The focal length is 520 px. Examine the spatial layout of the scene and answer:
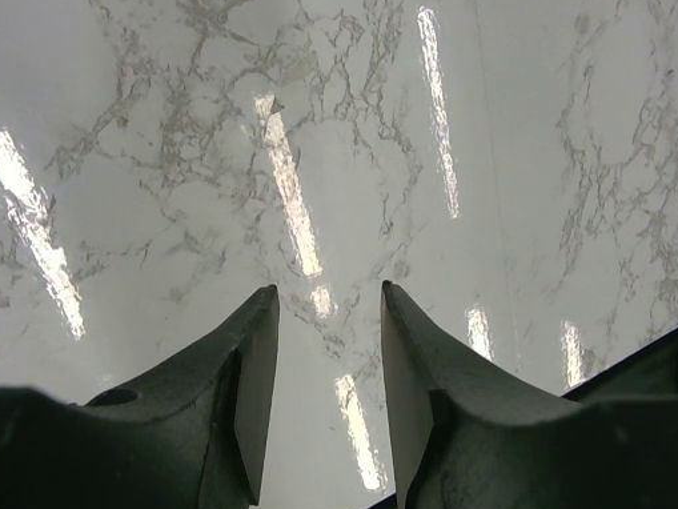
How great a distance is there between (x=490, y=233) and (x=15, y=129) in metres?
0.27

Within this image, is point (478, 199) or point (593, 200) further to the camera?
point (593, 200)

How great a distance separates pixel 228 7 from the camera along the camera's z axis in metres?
0.24

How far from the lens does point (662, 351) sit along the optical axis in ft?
1.53

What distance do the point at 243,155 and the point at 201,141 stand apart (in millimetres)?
22

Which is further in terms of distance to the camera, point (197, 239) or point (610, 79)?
point (610, 79)

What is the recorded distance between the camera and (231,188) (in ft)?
0.87

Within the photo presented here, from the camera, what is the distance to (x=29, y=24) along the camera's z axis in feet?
0.68

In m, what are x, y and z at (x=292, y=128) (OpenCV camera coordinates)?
(-0.024, -0.065, 0.268)

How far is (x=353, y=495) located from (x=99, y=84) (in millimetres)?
302

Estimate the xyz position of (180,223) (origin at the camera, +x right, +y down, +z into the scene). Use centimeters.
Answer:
(-7.9, -1.6, 25.9)

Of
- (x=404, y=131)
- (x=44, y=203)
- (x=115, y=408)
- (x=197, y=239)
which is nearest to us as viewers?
(x=115, y=408)

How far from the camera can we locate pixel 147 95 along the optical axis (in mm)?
234

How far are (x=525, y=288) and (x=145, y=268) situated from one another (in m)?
0.26

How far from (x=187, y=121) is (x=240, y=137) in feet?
0.09

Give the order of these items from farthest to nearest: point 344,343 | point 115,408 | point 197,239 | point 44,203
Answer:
point 344,343
point 197,239
point 44,203
point 115,408

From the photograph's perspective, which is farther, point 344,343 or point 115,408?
point 344,343

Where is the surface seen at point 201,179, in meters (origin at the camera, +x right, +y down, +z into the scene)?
(-0.068, -0.037, 0.257)

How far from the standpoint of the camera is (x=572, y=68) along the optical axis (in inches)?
13.07

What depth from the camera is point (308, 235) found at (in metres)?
0.29

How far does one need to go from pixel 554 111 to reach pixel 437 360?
0.970ft

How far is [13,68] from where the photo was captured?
0.689 feet

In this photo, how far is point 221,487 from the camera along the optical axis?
0.253 feet
